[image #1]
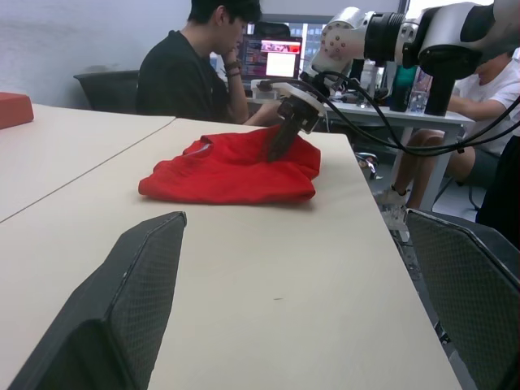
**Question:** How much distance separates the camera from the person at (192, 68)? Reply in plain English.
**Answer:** The person at (192, 68) is at a depth of 91.8 cm.

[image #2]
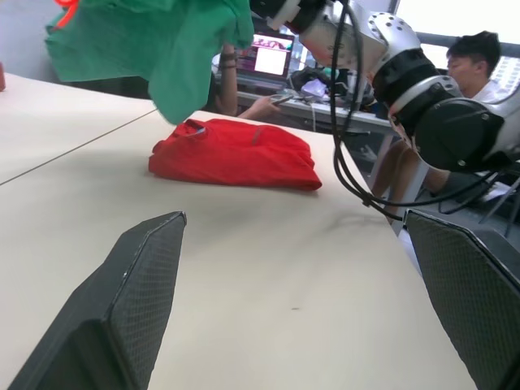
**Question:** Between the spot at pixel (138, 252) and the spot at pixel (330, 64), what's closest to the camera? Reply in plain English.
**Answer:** Between the spot at pixel (138, 252) and the spot at pixel (330, 64), the lens is nearest to the spot at pixel (138, 252).

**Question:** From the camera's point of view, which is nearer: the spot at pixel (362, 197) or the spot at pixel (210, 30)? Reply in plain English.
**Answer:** Checking the spot at pixel (362, 197) against the spot at pixel (210, 30), the one with less depth is the spot at pixel (210, 30).

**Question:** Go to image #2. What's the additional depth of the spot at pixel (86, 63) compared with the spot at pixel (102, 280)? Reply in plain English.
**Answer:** How much farther the spot at pixel (86, 63) is than the spot at pixel (102, 280) from the camera: 26.7 cm.

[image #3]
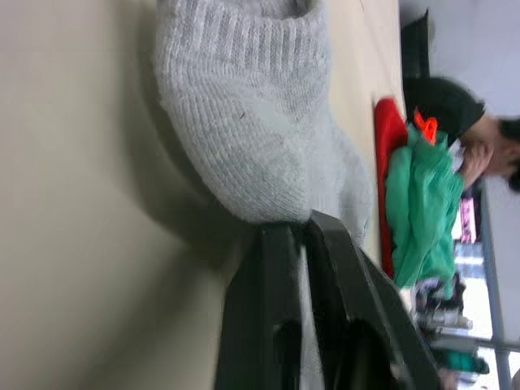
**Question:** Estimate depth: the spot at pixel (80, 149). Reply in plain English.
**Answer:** The distance from the camera to the spot at pixel (80, 149) is 6.2 cm.

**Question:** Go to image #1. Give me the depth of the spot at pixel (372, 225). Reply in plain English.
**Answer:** The spot at pixel (372, 225) has a depth from the camera of 35.6 cm.

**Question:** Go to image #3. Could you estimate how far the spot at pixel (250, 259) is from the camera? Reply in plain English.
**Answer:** Judging by eye, the spot at pixel (250, 259) is 6.7 cm from the camera.

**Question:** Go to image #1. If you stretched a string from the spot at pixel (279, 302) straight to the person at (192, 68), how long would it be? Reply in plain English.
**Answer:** Measured point to point, the spot at pixel (279, 302) and the person at (192, 68) are 83.8 cm apart.

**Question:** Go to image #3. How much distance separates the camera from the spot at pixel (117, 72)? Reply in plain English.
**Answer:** Measured from the camera, the spot at pixel (117, 72) is 6.9 cm away.

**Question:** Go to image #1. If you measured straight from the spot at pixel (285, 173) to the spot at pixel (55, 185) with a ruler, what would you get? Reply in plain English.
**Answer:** Measured point to point, the spot at pixel (285, 173) and the spot at pixel (55, 185) are 29.3 cm apart.

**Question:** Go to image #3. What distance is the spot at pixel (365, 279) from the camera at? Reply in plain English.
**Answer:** Seen from the camera, the spot at pixel (365, 279) lies at a depth of 6.4 cm.

